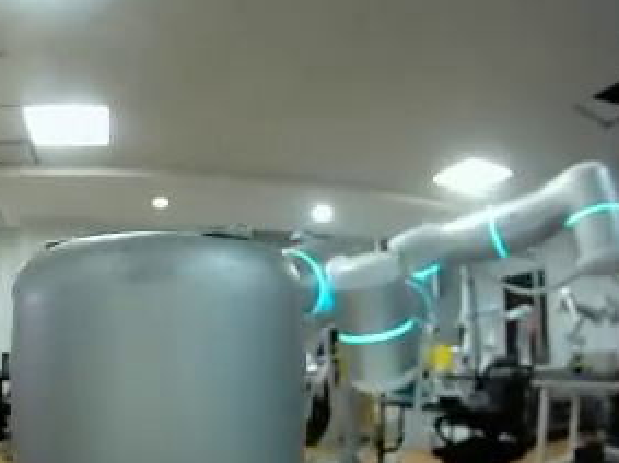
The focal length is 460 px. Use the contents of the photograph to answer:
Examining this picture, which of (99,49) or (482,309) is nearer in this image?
(99,49)

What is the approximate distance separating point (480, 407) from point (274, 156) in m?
2.626

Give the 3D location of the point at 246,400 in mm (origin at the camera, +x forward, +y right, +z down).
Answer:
(66, -9, 25)

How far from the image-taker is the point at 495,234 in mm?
826

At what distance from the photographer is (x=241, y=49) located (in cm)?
249.2

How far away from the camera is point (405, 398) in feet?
7.986

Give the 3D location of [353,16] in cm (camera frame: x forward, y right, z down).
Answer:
(229.0, 29.9, -114.0)

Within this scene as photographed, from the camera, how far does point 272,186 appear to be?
451.1cm

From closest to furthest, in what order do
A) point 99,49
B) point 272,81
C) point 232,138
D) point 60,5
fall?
point 60,5
point 99,49
point 272,81
point 232,138

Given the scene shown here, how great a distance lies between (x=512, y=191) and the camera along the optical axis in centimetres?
490.4

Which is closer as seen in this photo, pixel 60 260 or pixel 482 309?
pixel 60 260

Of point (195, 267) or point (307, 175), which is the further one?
point (307, 175)

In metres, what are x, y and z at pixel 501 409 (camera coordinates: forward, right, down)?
(2.268, 1.114, 0.890)

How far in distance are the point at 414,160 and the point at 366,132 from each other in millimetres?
772

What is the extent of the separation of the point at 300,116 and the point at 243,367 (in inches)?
132.38

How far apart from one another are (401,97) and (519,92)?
899 mm

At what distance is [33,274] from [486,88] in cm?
336.2

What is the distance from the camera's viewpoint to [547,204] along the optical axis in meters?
0.741

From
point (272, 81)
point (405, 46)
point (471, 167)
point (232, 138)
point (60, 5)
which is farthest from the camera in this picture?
point (471, 167)

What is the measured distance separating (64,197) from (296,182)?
2.274 metres

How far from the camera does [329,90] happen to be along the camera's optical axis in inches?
118.36

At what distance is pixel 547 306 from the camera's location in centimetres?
530.9

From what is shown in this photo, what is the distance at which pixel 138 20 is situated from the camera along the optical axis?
6.900 feet
